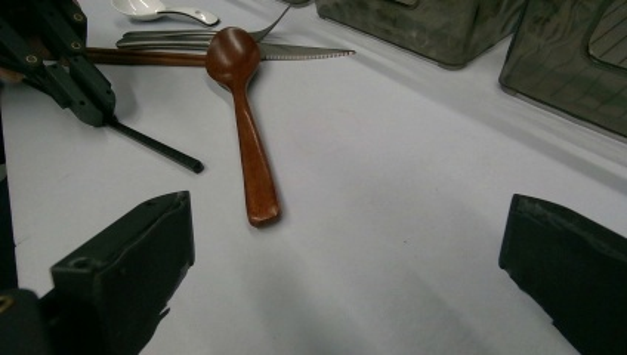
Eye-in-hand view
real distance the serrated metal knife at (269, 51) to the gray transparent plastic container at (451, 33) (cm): 13.4
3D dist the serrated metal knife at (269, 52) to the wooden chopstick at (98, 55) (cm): 16.6
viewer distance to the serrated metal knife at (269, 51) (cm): 25.5
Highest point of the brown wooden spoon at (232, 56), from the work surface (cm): 2.5
